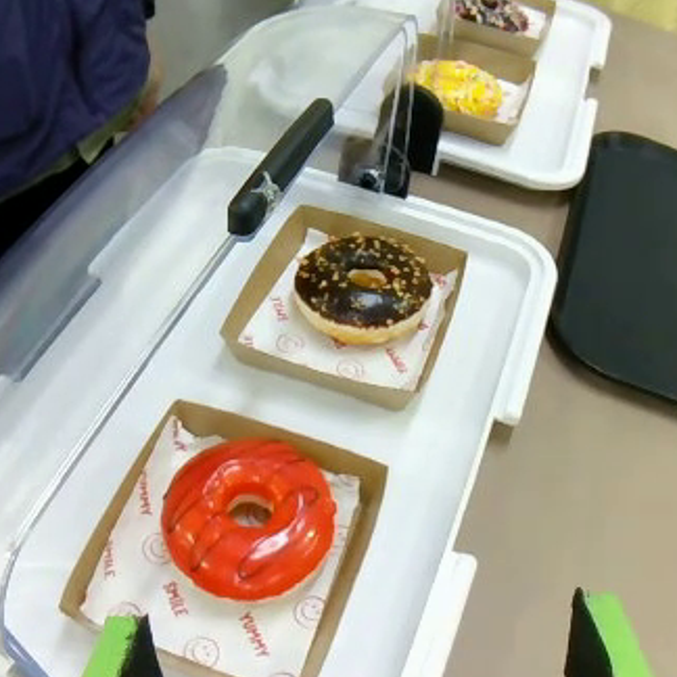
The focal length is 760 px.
Q: Up or down in the image: which way must the chocolate donut at (x=362, y=287) move to reach the red donut at (x=237, y=561)?
A: Down
Q: Moving the shallow brown cardboard tray at (x=441, y=258) so it sits at the red donut at (x=237, y=561): farther from the camera, or closer to the camera?
A: Closer
Q: In the photo, compared with the red donut at (x=237, y=561), is the shallow brown cardboard tray at (x=441, y=258) down or up?
A: Up
Q: Look at the red donut at (x=237, y=561): is the shallow brown cardboard tray at (x=441, y=258) to its left or its right in the photo?
A: Right
Q: Is the red donut at (x=237, y=561) less wide than 5cm? Yes or no?
A: No
Q: Is the chocolate donut at (x=362, y=287) thinner than 19cm across? Yes or no?
A: Yes
Q: In the picture, is the chocolate donut at (x=362, y=287) further left or further right than the red donut at (x=237, y=561)?
A: Right
